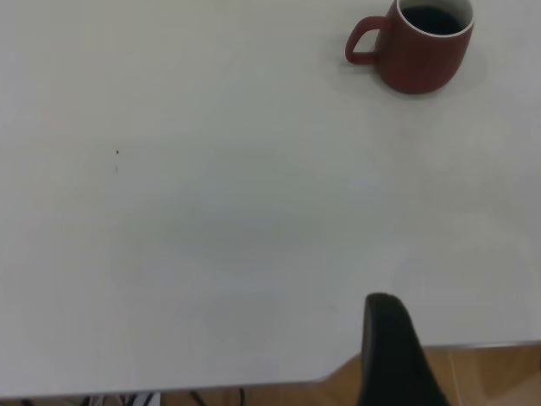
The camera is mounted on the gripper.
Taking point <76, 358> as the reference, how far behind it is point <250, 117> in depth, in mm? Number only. 115
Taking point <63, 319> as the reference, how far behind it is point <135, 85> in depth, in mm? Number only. 116
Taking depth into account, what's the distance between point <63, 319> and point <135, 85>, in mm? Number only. 260
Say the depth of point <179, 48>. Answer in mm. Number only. 608
